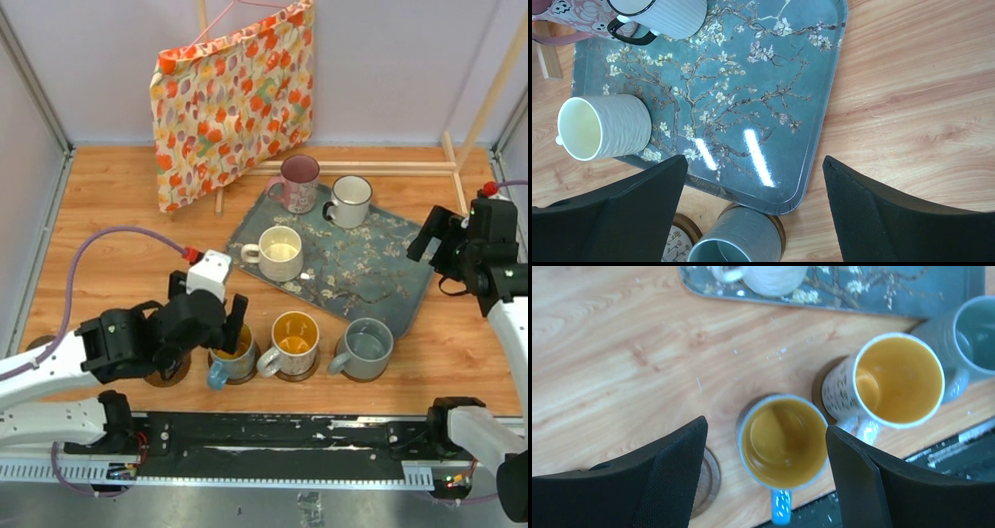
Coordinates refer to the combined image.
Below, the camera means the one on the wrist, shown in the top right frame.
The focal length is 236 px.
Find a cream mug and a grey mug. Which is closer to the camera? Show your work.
Cream mug: pixel (603, 126), depth: about 31.0 cm
Grey mug: pixel (736, 244), depth: about 25.5 cm
Depths: 25.5 < 31.0
Closer to the camera: grey mug
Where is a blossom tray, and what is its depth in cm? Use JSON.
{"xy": [805, 109], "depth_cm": 30.8}
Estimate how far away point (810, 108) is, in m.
0.31
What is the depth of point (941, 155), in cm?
26.7
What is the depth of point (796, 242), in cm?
33.0
